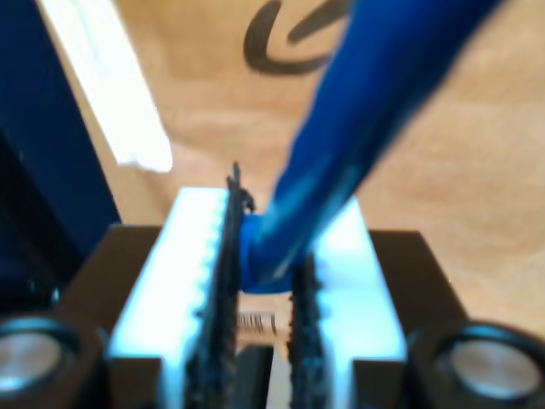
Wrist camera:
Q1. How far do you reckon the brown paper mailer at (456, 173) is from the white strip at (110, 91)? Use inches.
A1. 9.6 inches

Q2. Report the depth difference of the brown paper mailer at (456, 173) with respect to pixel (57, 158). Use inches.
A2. -3.4 inches

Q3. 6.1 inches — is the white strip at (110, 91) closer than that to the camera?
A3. no

